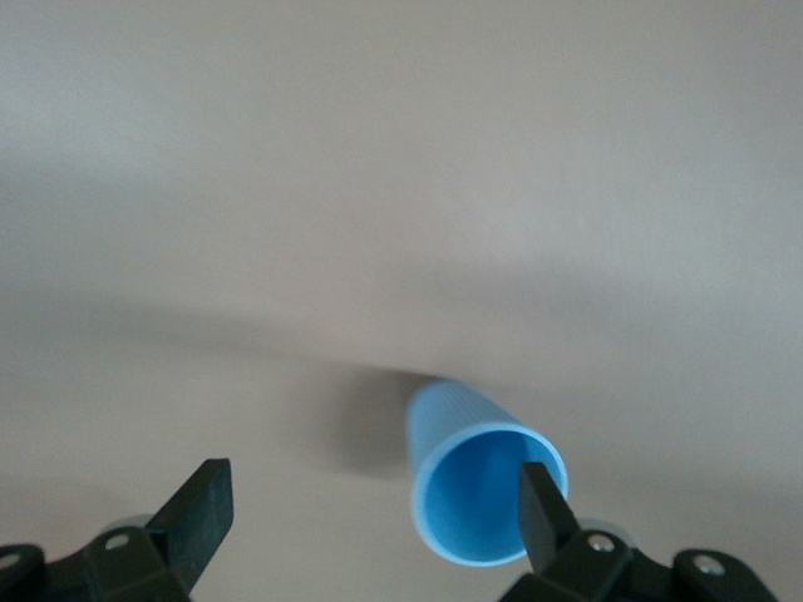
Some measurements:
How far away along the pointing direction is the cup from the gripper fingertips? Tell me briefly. 12.9 cm along the approach axis.
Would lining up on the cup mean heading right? yep
